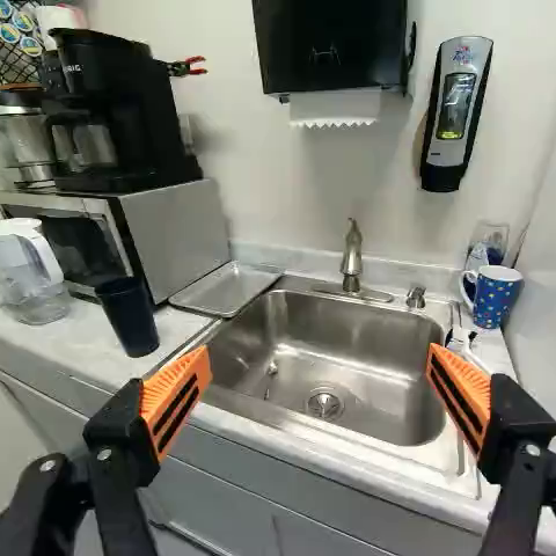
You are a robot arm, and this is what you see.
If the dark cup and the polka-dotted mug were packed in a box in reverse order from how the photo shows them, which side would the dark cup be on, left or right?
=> right
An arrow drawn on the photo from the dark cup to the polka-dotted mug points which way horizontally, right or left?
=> right
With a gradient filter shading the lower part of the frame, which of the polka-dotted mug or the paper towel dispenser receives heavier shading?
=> the polka-dotted mug
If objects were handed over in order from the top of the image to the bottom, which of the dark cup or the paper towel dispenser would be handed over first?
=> the paper towel dispenser
